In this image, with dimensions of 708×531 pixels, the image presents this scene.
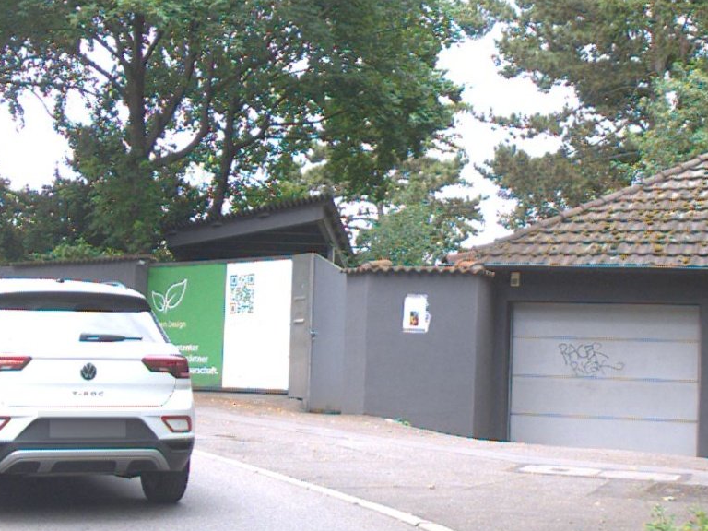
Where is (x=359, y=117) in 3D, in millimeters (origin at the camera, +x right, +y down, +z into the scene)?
(112, -2741, 29075)

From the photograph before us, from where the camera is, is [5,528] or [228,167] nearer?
[5,528]

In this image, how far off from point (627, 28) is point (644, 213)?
484 inches

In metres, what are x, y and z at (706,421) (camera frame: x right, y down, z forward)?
(4.54, 1.92, 19.28)

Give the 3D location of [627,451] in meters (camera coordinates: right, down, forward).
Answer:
(3.03, 1.97, 16.58)

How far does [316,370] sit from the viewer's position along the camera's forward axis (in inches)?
840

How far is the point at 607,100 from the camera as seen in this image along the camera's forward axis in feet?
110

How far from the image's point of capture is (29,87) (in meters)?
39.1

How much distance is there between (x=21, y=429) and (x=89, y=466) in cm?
57

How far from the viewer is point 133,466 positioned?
9.51 meters

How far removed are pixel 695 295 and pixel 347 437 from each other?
558cm

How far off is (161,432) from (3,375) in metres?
1.07

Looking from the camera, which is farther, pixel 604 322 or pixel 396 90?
pixel 396 90

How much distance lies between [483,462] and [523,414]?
235 inches

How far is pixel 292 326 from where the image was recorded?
22122 millimetres

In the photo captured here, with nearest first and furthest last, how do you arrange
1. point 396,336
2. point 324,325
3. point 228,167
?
point 396,336 → point 324,325 → point 228,167

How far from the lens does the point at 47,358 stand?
9336 mm

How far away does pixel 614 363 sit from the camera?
20.0 meters

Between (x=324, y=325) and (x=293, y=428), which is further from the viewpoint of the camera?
(x=324, y=325)

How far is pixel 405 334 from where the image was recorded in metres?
19.6

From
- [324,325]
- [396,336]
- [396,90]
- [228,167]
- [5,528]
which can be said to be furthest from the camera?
[228,167]

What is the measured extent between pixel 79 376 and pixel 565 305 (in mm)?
11782

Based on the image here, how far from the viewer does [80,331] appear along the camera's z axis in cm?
952
